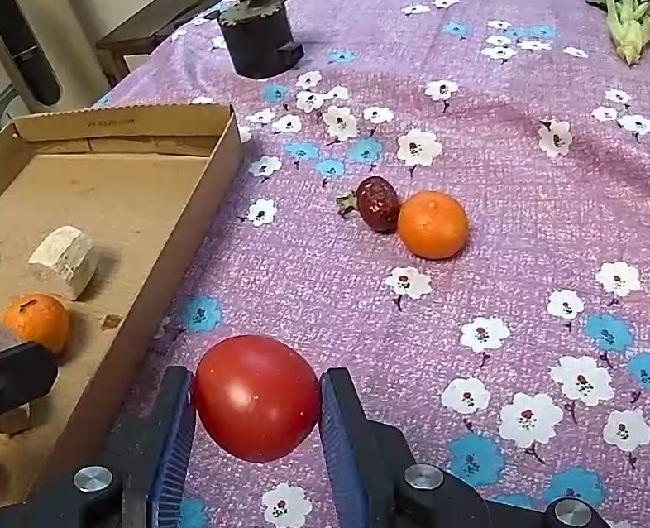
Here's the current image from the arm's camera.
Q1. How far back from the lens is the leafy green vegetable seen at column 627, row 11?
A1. 340 millimetres

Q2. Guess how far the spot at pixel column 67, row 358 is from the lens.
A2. 230 millimetres

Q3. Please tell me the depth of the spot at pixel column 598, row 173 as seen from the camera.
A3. 254 millimetres

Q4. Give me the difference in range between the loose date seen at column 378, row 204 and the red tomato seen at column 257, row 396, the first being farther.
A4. 141 millimetres

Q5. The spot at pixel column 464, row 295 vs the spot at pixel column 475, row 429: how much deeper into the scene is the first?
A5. 43 millimetres

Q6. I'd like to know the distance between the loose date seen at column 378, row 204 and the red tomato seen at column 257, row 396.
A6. 158 millimetres

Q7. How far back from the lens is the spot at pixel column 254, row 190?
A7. 302 millimetres

